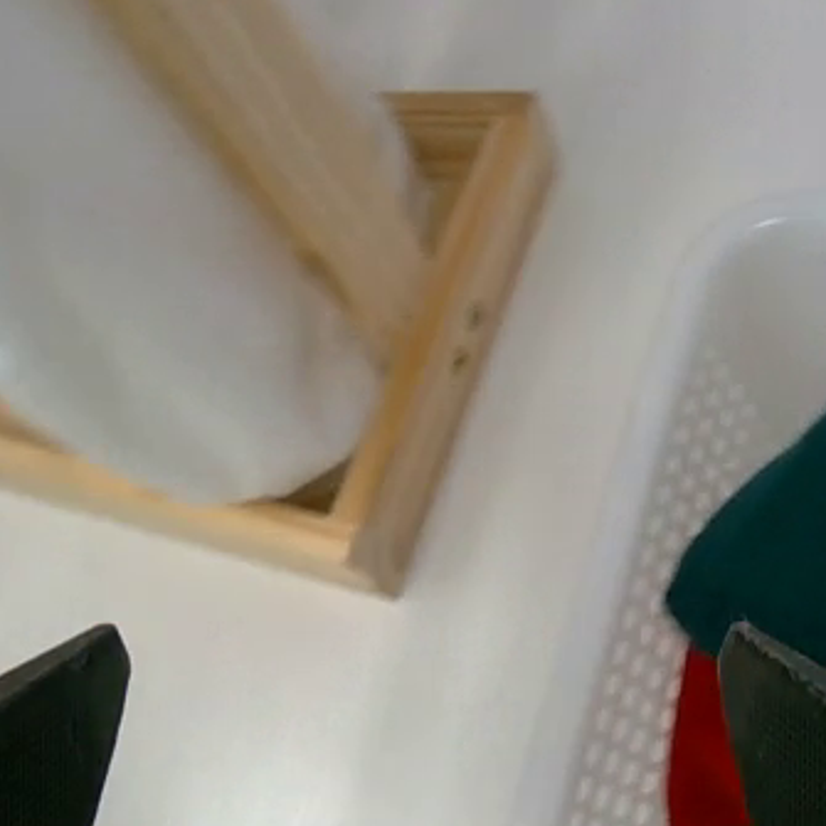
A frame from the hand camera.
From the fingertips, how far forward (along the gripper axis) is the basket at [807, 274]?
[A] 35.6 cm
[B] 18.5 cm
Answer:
B
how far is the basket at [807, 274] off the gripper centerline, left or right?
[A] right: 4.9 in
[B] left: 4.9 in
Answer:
A
